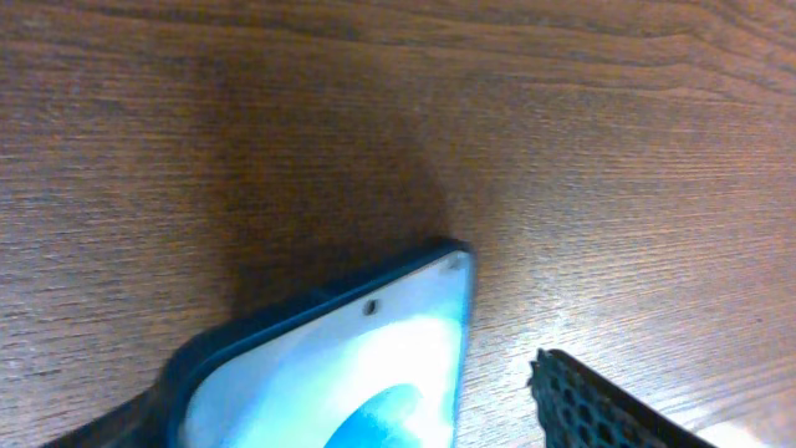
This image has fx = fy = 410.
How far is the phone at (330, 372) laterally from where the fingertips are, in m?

left by 0.014 m

